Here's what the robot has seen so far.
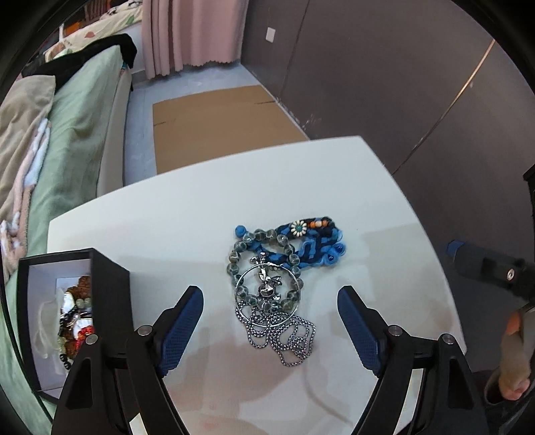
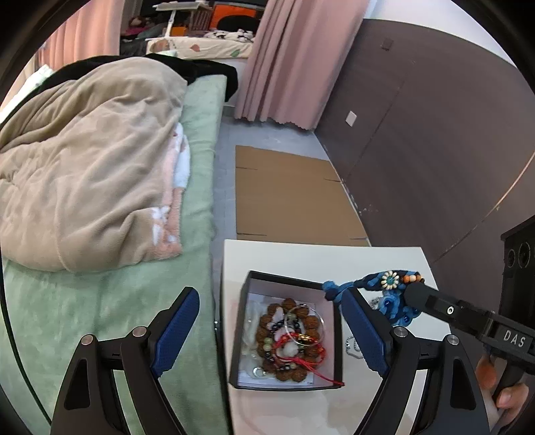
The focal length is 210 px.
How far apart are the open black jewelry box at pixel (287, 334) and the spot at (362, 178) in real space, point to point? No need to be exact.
1092 mm.
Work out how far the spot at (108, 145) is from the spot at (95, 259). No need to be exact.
200 mm.
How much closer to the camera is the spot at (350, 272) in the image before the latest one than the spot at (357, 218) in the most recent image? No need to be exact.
904 mm.
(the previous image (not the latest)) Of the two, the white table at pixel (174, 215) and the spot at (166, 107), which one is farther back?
The spot at (166, 107).
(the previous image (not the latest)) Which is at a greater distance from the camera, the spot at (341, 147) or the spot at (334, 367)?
The spot at (341, 147).
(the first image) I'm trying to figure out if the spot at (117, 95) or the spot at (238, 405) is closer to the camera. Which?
The spot at (238, 405).
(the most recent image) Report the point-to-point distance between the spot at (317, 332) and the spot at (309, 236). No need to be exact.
722 mm.
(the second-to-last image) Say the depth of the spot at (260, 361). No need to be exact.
137 mm.
